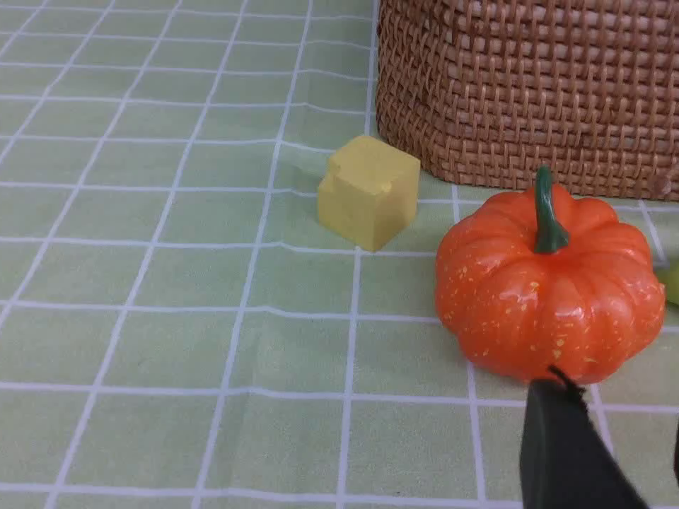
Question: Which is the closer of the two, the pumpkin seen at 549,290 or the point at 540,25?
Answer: pumpkin seen at 549,290

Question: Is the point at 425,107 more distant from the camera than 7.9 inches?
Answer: yes

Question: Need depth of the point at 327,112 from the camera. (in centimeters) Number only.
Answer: 38.7

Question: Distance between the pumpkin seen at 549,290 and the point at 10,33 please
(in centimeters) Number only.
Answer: 41.1

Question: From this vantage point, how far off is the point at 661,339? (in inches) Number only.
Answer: 10.4

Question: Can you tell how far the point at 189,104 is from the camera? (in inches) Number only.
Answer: 15.4

